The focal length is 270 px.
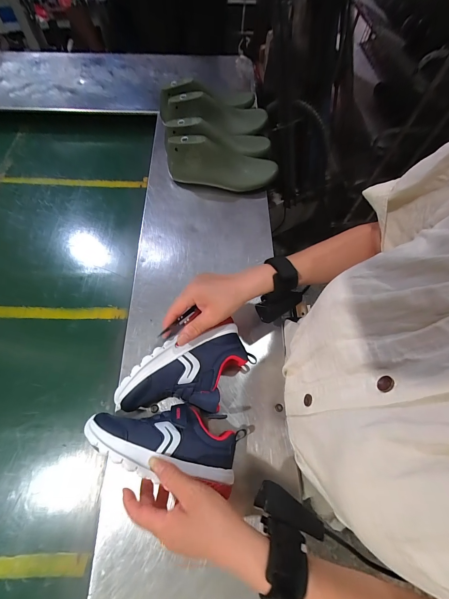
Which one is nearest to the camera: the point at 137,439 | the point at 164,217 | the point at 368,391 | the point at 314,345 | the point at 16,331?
the point at 368,391

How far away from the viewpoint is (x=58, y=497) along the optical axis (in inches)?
14.58

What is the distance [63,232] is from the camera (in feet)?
1.865

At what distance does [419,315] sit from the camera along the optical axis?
0.630 ft

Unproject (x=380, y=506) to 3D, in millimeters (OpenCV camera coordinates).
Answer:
(99, 132, 169)

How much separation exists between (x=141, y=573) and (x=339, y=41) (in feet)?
3.568

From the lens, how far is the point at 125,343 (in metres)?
0.445

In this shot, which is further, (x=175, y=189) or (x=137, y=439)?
(x=175, y=189)

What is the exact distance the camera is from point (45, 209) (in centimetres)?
59.4

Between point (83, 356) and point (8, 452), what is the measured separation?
0.537 feet

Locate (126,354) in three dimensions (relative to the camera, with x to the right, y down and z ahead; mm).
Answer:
(-160, 91, 436)

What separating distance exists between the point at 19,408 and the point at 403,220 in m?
0.591

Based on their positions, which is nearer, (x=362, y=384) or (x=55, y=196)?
(x=362, y=384)

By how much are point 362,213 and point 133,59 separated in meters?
0.997

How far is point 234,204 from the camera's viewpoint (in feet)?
1.925

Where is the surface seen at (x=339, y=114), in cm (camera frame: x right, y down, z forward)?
(36.3, -58.3, 84.1)

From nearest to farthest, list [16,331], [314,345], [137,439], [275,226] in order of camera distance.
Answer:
1. [314,345]
2. [137,439]
3. [16,331]
4. [275,226]

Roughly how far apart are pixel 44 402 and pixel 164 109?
64.1cm

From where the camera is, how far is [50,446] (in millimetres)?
397

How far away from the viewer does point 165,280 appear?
50.5 cm

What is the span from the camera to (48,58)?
758 mm

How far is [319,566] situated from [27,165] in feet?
2.923

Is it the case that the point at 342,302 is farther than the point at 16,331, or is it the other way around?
the point at 16,331
